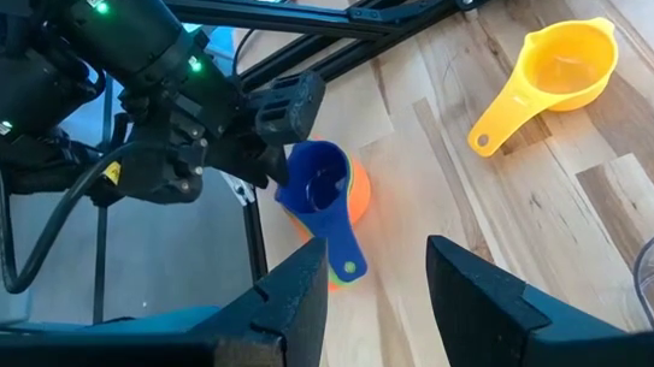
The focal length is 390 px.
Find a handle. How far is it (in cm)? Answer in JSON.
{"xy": [520, 101], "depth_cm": 32.2}
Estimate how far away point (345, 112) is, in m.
0.46
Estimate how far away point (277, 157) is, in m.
0.33
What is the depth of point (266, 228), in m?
0.45
